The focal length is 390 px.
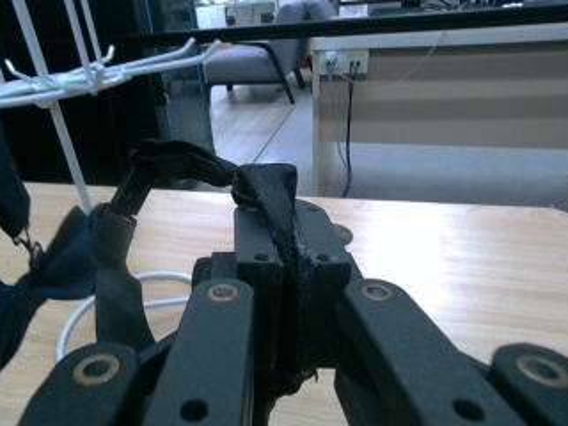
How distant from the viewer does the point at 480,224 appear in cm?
43.4

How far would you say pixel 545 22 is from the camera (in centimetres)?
91.6

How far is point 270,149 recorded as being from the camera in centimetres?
233.4

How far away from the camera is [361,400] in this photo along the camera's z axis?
69mm

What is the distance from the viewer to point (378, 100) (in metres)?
1.403

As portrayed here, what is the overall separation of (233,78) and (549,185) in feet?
7.071

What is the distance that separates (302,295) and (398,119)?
57.08 inches

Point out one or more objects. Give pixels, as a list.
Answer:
- thin black fabric strap (274, 201)

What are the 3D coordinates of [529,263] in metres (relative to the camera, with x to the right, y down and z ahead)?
(0.223, 0.046, 0.375)

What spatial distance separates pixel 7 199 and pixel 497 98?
58.23 inches

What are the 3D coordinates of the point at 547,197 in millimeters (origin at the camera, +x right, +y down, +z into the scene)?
(1106, -64, 1737)

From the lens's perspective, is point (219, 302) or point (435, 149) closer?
point (219, 302)

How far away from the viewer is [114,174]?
4.635ft

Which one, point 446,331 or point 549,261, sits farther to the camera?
point 549,261

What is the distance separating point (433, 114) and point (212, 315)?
1.479 meters

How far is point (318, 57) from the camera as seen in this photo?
1.356 metres

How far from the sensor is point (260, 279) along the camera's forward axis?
3.06 inches

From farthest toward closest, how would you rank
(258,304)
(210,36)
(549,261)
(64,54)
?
(64,54) > (210,36) > (549,261) > (258,304)
